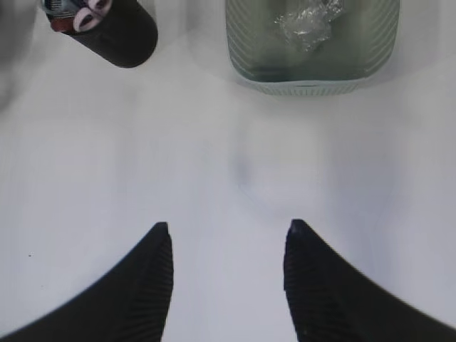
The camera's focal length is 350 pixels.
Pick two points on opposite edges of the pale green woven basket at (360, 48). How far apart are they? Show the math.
Actual span ≈ 14.7 cm
Opposite edges: (229, 47), (393, 47)
Span in the image = 393 − 229 = 164 px
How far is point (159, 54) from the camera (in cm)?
44.8
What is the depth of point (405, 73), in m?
0.380
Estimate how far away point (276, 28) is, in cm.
41.0
